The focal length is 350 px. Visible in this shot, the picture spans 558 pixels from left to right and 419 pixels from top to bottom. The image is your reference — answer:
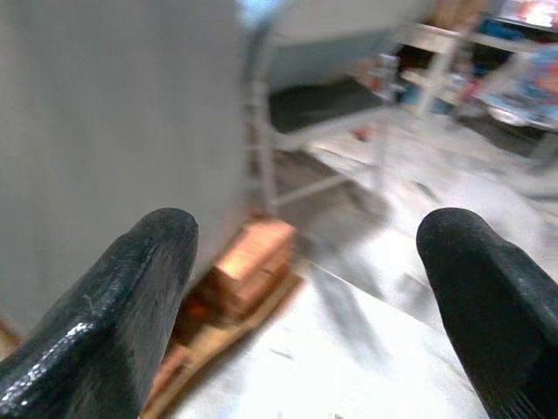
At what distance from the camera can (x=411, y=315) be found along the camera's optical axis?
90.2 centimetres

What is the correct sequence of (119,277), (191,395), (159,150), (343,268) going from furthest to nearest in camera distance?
(343,268)
(191,395)
(159,150)
(119,277)

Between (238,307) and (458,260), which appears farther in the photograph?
(238,307)

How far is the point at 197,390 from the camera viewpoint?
0.73 m

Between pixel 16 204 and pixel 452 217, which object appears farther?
pixel 16 204

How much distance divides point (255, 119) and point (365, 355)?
0.60 m

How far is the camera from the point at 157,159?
0.47m

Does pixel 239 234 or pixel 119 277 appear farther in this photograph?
pixel 239 234

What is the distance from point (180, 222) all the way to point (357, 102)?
0.88 metres

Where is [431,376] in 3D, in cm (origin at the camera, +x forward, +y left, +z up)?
(79.7, -34.7, -39.2)

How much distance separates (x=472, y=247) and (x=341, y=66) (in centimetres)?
91.0

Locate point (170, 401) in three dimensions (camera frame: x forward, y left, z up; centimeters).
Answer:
(69.4, 21.4, -39.1)

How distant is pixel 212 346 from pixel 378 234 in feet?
1.97

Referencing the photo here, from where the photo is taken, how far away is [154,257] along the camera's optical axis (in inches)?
2.85

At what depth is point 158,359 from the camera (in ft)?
0.26

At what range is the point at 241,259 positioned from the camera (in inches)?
30.02

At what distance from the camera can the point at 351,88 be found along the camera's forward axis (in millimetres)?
949

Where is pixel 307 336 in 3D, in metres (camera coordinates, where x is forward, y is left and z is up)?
(0.843, -0.069, -0.317)

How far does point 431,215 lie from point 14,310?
0.45m

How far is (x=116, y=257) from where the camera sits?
0.07m

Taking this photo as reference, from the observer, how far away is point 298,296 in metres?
0.92

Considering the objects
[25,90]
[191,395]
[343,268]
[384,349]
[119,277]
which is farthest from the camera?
[343,268]

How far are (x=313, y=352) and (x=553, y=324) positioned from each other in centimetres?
82.6
